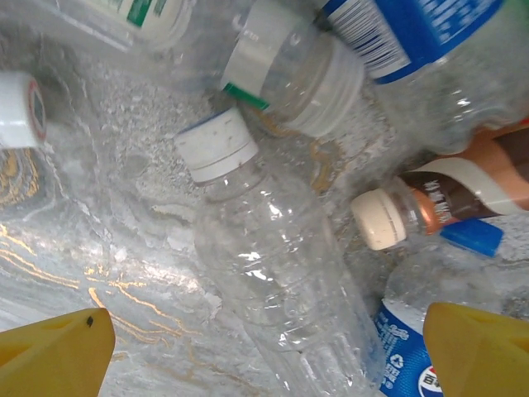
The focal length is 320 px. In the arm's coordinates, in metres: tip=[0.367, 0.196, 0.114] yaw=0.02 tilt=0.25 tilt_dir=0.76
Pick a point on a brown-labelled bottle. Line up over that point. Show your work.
Brown-labelled bottle: pixel (430, 207)
Going straight down, the gripper lands at: (251, 264)
Offset right in the image ≈ 0.096 m
Offset up in the image ≈ 0.009 m
Image right, in the arm's axes = (cos(yaw), sin(yaw)) = (cos(0.02), sin(0.02)) = (1.000, 0.020)
Image up, in the arm's axes = (-sin(yaw), cos(yaw)) = (-0.020, 1.000)
Move = offset right × image right + offset up × image up = 0.096 × (1.000, 0.020) + 0.009 × (-0.020, 1.000) = (0.096, 0.011) m
New position = tip + move = (0.367, 0.196) + (0.096, 0.011) = (0.463, 0.207) m
Length of the move = √(0.096² + 0.011²) = 0.097 m
Lined up to begin with (within 0.02 m)? 0.097 ≥ 0.02, so no
